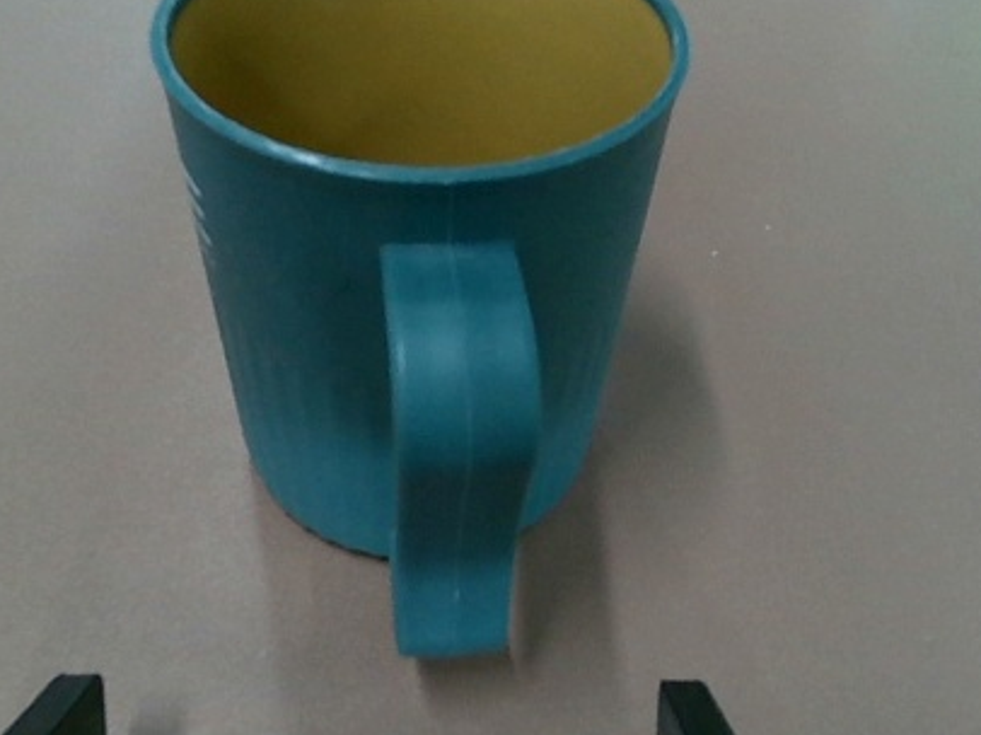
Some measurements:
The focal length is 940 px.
distance, fingertips to the handle: 0.072 m
